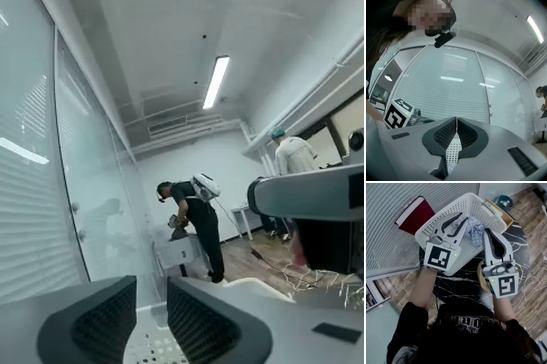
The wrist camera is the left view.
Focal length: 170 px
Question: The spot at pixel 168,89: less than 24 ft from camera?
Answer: yes

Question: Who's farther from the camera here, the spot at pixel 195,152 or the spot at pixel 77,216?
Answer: spot at pixel 195,152

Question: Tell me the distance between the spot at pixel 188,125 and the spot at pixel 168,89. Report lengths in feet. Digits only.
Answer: 4.2

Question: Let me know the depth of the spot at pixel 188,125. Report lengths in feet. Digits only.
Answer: 15.2

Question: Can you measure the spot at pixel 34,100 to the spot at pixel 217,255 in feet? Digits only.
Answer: 7.6

